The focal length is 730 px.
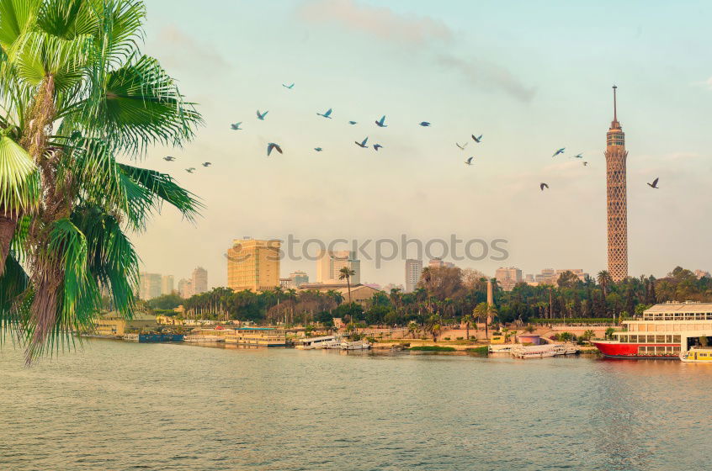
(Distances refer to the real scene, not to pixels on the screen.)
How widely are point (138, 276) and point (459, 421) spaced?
1521 inches

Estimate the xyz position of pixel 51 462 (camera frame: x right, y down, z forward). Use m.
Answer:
(-14.47, 10.79, 34.57)

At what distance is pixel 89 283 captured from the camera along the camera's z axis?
11930 millimetres

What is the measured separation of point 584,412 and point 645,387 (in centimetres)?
1822

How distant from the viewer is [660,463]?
35552 millimetres

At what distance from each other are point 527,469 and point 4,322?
89.1ft

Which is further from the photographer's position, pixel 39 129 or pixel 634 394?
pixel 634 394

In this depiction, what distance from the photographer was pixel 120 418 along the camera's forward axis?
48.4 metres

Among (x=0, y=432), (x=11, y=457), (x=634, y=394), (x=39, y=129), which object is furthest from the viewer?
(x=634, y=394)

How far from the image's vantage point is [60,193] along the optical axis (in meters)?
11.8

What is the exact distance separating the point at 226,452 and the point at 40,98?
95.5 feet

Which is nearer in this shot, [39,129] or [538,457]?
[39,129]

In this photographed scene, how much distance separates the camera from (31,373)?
258 ft

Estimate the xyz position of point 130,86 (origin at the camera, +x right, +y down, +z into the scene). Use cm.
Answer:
(-379, -251, 1235)

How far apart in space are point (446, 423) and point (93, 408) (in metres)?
25.5

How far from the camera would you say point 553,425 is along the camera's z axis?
46381 mm

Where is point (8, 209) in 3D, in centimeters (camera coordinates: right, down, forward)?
(-537, -39, 1134)

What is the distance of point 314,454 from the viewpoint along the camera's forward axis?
37044 mm

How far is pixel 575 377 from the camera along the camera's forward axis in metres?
77.6

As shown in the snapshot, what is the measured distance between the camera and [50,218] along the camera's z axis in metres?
11.8

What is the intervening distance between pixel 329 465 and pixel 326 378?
43.4 meters

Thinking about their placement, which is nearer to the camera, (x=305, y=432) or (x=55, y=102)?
(x=55, y=102)

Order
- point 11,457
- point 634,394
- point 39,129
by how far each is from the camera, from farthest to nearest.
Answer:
point 634,394 → point 11,457 → point 39,129
